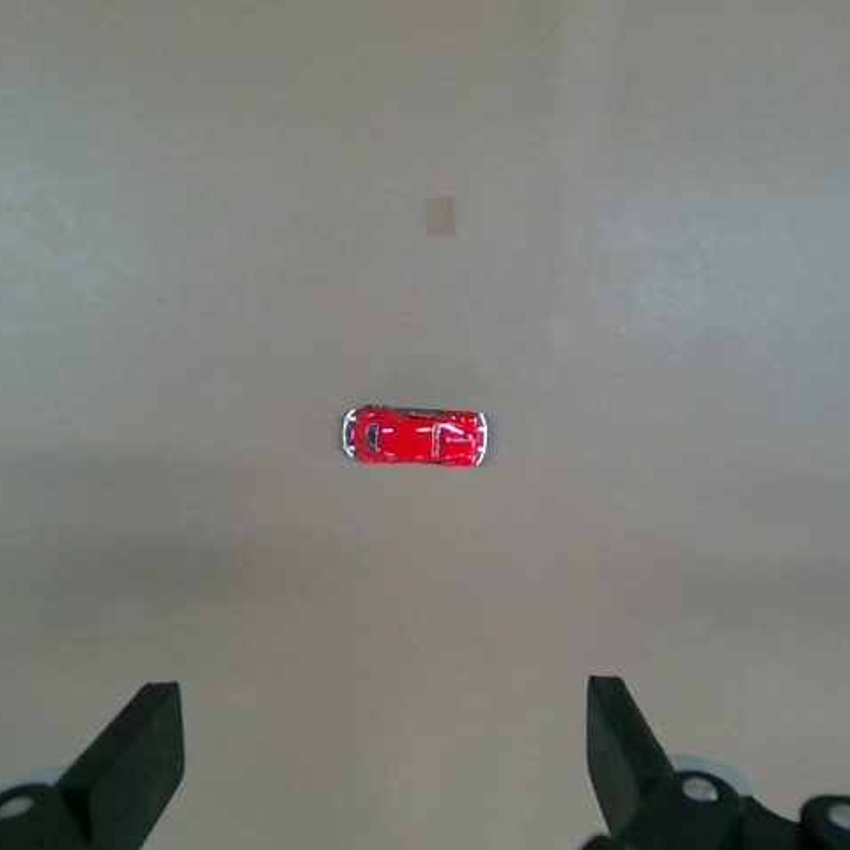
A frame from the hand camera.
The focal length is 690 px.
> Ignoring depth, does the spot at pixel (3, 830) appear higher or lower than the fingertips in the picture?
lower
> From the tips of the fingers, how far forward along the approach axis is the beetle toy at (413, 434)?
approx. 38.9 cm
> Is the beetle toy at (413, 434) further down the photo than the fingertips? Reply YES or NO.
NO
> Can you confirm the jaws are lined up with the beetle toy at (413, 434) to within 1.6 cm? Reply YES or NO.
NO
